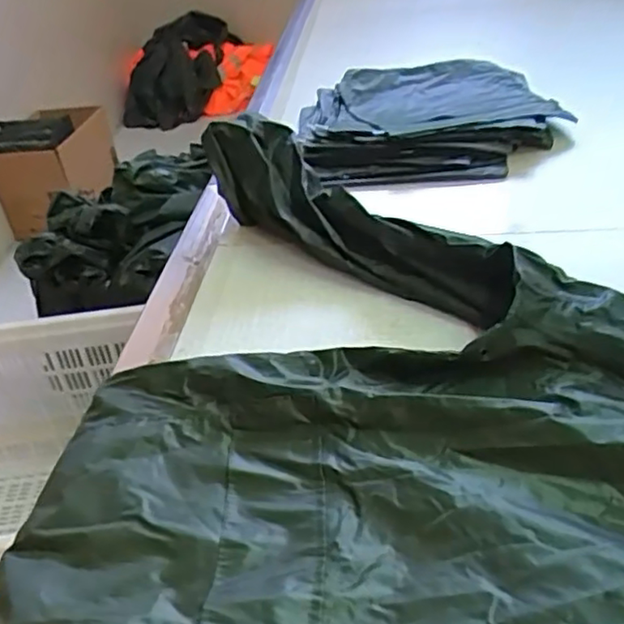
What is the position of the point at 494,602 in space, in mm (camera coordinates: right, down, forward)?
(96, 153, 341)

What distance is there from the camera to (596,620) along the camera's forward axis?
32.2 cm

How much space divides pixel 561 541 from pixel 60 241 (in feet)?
4.37

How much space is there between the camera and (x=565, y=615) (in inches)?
12.89

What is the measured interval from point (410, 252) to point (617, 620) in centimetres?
35.4

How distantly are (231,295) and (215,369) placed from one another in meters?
0.14

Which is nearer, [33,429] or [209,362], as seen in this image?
[209,362]

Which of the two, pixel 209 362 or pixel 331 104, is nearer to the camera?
pixel 209 362

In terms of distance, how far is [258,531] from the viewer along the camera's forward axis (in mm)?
403

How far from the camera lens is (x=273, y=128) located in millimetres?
737

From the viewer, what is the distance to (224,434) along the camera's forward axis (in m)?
0.47

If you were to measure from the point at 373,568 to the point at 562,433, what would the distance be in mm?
149

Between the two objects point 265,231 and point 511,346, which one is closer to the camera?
point 511,346

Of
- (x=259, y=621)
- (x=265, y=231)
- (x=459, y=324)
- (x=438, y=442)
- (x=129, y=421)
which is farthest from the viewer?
(x=265, y=231)

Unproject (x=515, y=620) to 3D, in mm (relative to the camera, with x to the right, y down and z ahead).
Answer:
(104, 159, 333)

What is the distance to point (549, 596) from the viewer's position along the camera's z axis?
0.34 meters

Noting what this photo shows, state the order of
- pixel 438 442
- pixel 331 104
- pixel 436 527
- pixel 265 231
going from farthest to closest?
pixel 331 104
pixel 265 231
pixel 438 442
pixel 436 527

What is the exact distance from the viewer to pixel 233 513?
1.370 ft

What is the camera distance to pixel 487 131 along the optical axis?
0.87 meters

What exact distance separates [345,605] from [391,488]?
0.08 m

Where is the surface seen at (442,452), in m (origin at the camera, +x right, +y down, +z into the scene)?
(0.088, 0.095, 0.435)

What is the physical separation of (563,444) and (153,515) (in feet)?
0.87

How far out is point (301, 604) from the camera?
352 mm
